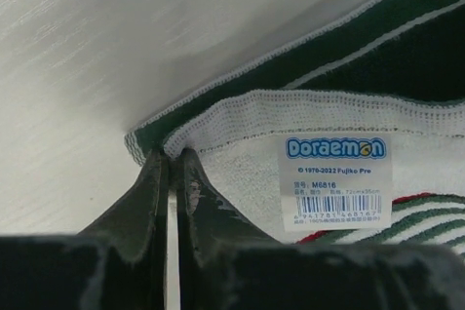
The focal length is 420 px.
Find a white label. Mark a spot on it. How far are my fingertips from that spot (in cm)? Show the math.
Where the fingertips would meet: pixel (174, 158), depth ≈ 14.9 cm
White label: pixel (335, 165), depth ≈ 14.9 cm
Ahead = object depth - fingertip depth = 14.9 - 14.9 = 0.0 cm
Right of the fingertips ≈ 5.7 cm
Down from the fingertips ≈ 0.3 cm
Straight-line distance = sqrt(ahead^2 + right^2 + down^2) = sqrt(0.0^2 + 5.7^2 + 0.3^2) = 5.7 cm
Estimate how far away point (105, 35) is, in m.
0.134
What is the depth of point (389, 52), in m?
0.145
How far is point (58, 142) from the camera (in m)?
0.152
